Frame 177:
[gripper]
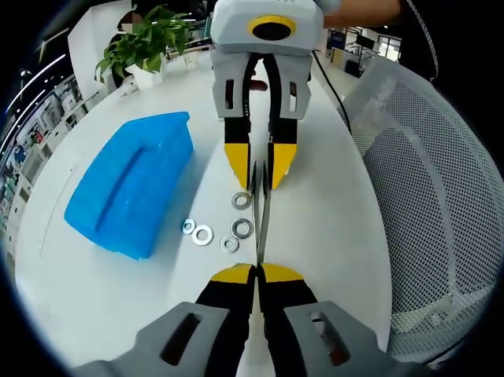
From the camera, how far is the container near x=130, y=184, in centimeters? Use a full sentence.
From the lens, the container near x=130, y=184 is about 17 centimeters away.
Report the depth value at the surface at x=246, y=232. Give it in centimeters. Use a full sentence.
The surface at x=246, y=232 lies at roughly 14 centimeters from the camera.
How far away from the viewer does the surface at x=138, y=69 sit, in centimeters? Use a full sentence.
In camera coordinates, the surface at x=138, y=69 has a depth of 39 centimeters.
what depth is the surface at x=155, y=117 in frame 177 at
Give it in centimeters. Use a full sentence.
The camera is separated from the surface at x=155, y=117 in frame 177 by 17 centimeters.
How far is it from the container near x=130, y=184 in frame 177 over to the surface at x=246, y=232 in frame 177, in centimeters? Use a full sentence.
Between the container near x=130, y=184 in frame 177 and the surface at x=246, y=232 in frame 177, the distance is 16 centimeters.
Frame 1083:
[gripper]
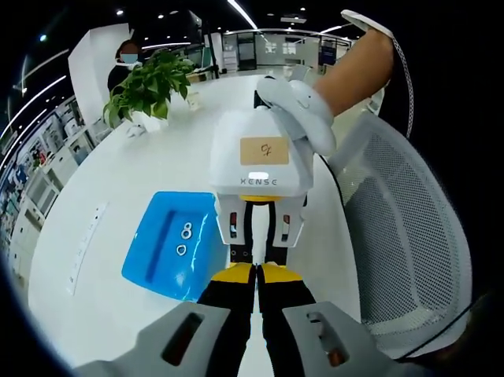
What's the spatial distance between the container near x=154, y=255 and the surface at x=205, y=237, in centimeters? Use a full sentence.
The real-world distance between the container near x=154, y=255 and the surface at x=205, y=237 is approximately 11 centimeters.
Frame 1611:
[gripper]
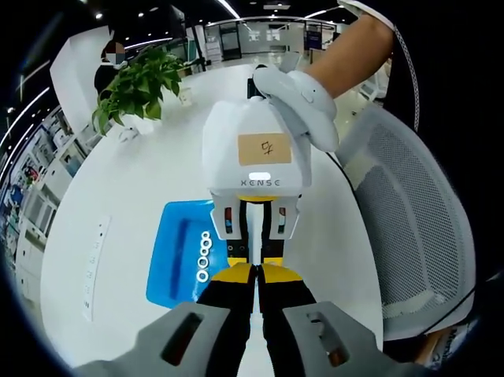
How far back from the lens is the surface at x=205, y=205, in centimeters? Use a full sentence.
The z-distance from the camera to the surface at x=205, y=205 is 25 centimeters.
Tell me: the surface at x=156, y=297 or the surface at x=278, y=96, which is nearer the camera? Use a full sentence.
Between the surface at x=156, y=297 and the surface at x=278, y=96, the one closer to the camera is the surface at x=278, y=96.
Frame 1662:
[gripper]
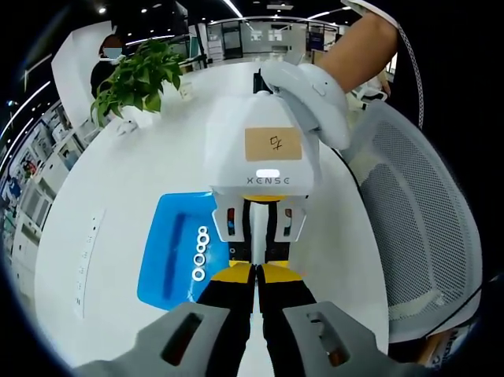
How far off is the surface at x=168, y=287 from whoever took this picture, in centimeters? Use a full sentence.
Looking through the camera, the surface at x=168, y=287 is about 19 centimeters away.
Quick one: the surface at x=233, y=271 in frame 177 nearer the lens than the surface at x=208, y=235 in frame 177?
yes
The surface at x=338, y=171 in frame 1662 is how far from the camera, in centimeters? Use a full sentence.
The range from the camera to the surface at x=338, y=171 in frame 1662 is 31 centimeters.
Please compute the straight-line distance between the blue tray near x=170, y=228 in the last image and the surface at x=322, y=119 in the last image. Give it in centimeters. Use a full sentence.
Taking depth into account, the blue tray near x=170, y=228 in the last image and the surface at x=322, y=119 in the last image are 26 centimeters apart.
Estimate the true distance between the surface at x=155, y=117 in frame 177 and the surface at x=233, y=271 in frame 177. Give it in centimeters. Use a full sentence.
The Euclidean distance from the surface at x=155, y=117 in frame 177 to the surface at x=233, y=271 in frame 177 measures 20 centimeters.
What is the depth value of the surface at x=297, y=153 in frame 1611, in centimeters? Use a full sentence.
The photo places the surface at x=297, y=153 in frame 1611 at a depth of 8 centimeters.
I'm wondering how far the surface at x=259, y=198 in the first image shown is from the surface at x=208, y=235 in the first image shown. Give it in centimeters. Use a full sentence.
As the crow flies, the surface at x=208, y=235 in the first image shown to the surface at x=259, y=198 in the first image shown is 6 centimeters.
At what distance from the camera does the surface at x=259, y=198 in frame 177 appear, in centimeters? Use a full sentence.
The surface at x=259, y=198 in frame 177 sits 16 centimeters from the camera.
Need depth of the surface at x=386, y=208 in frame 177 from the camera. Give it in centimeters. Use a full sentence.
The scene depth at the surface at x=386, y=208 in frame 177 is 17 centimeters.
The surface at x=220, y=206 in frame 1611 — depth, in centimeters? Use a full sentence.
The photo places the surface at x=220, y=206 in frame 1611 at a depth of 15 centimeters.
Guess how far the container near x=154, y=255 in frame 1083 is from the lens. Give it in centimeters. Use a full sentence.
The container near x=154, y=255 in frame 1083 appears at a camera distance of 23 centimeters.
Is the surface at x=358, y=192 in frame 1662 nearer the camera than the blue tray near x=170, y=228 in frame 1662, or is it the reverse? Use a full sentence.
Of the blue tray near x=170, y=228 in frame 1662 and the surface at x=358, y=192 in frame 1662, the one nearer the lens is the blue tray near x=170, y=228 in frame 1662.
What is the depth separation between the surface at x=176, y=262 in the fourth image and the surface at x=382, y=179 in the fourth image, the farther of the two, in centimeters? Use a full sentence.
The range offset of the surface at x=382, y=179 in the fourth image beyond the surface at x=176, y=262 in the fourth image is 5 centimeters.
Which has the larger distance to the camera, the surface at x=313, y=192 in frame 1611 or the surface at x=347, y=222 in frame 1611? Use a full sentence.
Comparing the surface at x=347, y=222 in frame 1611 and the surface at x=313, y=192 in frame 1611, the more distant object is the surface at x=313, y=192 in frame 1611.
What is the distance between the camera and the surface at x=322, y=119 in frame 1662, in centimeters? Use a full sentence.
The surface at x=322, y=119 in frame 1662 sits 7 centimeters from the camera.
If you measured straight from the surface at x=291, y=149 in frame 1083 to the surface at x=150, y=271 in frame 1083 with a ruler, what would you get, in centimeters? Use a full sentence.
A straight line from the surface at x=291, y=149 in frame 1083 to the surface at x=150, y=271 in frame 1083 would be 28 centimeters long.
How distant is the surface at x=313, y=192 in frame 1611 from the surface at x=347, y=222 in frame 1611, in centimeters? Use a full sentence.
Between the surface at x=347, y=222 in frame 1611 and the surface at x=313, y=192 in frame 1611, the distance is 9 centimeters.
